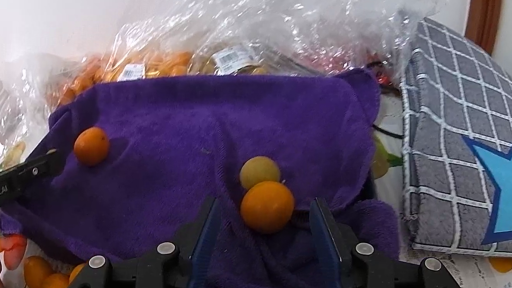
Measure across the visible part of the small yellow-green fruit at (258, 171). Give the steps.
True size ≈ 2.7 cm
Edge pixels: (239, 176), (278, 166)
Apparent size = √((278 − 239)² + (176 − 166)²) = 40 px
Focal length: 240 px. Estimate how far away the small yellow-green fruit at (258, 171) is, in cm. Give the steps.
Depth = focal length × true size / apparent size = 240 × 2.7 / 40 = 16.2 cm
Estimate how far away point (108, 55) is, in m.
0.328
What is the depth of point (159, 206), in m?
0.164
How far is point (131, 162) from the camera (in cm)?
19.9
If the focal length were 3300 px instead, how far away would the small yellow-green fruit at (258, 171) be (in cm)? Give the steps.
Depth = focal length × true size / apparent size = 3300 × 2.7 / 40 = 222.8 cm
